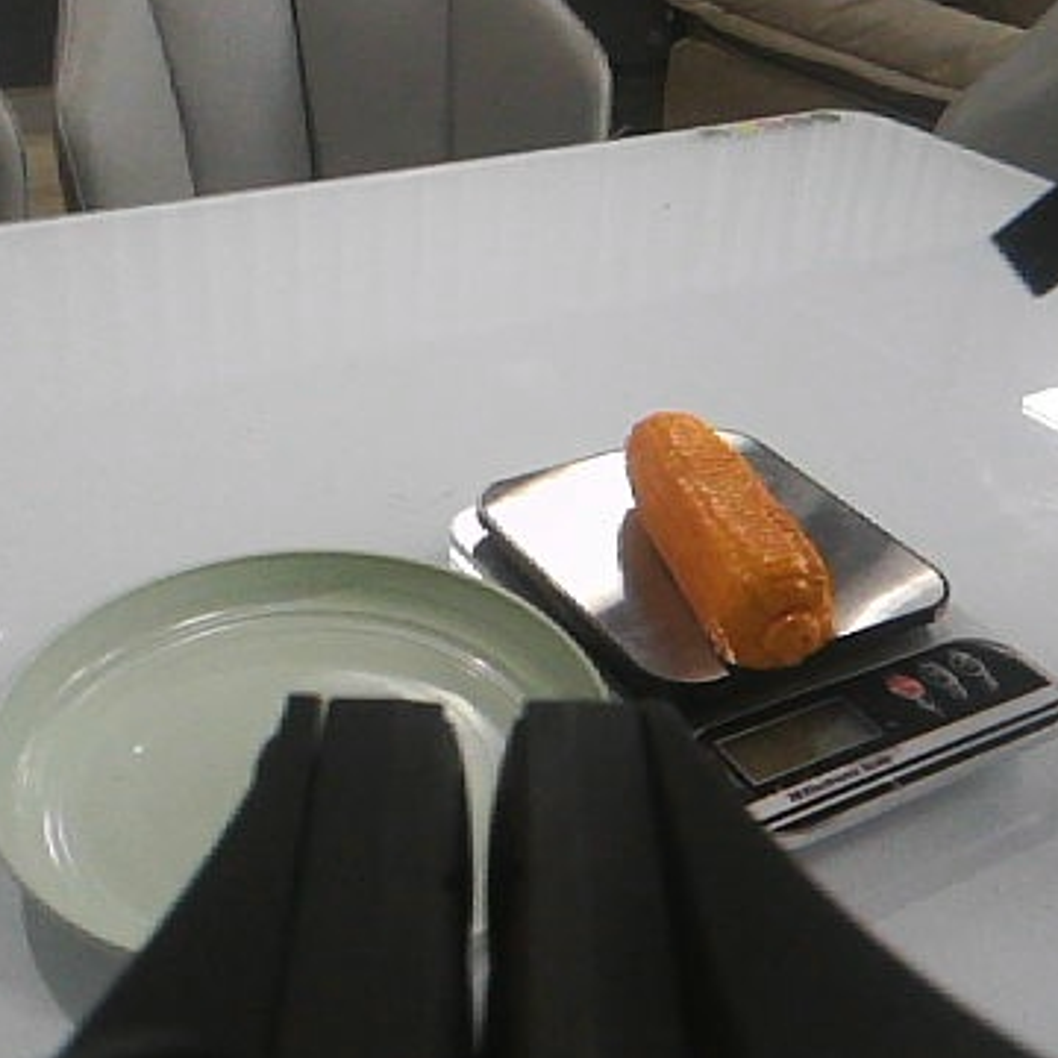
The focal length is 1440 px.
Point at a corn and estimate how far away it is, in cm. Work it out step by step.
Position in the image: (747, 565)
Endpoints: (671, 570), (780, 505)
Apparent span = sqrt((780 - 671)^2 + (570 - 505)^2) = 127 px
True span: about 4.3 cm
Distance = focal length * true span / apparent span = 1440 * 4.3 / 127 = 48.8 cm
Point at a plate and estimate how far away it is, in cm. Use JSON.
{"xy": [133, 727], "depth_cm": 47.8}
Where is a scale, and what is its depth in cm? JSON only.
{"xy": [839, 736], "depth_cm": 47.3}
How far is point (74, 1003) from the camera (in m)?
0.394
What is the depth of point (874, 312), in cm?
83.3
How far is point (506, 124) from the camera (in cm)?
127.6
